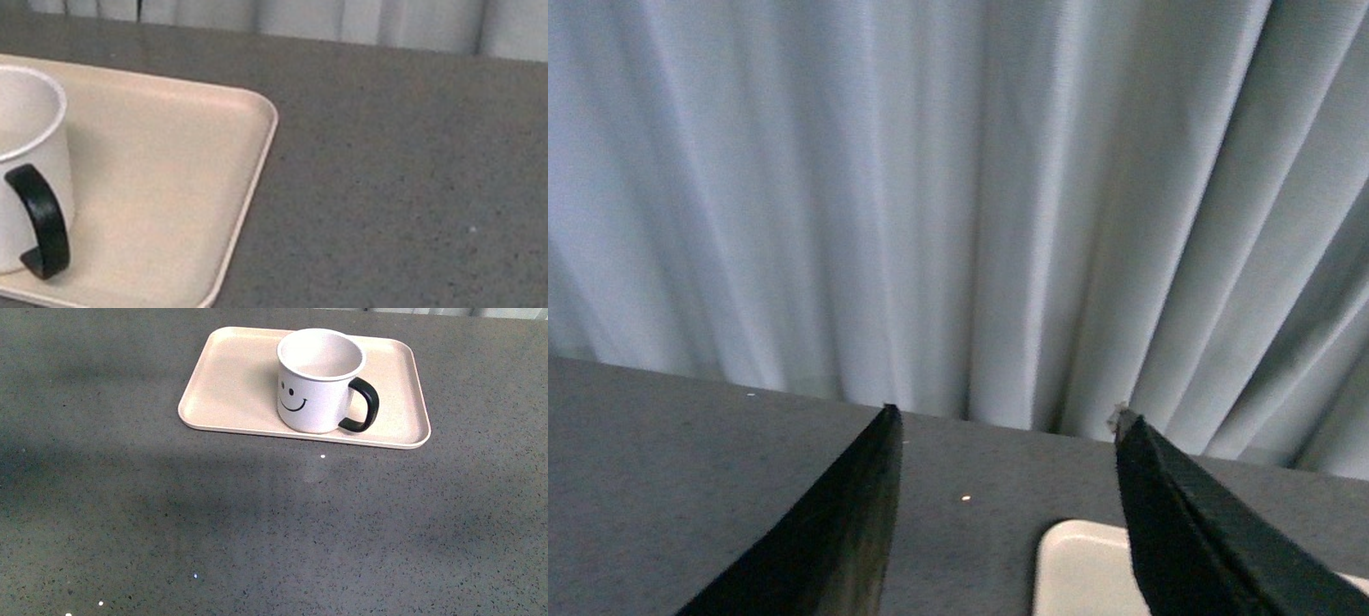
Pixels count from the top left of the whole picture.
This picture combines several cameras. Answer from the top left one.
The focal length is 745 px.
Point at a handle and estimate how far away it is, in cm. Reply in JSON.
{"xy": [40, 221], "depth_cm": 36.8}
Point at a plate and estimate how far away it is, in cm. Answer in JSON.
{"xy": [178, 196], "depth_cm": 47.7}
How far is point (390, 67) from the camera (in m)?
0.619
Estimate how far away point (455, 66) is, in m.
0.622
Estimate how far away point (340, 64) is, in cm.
62.6
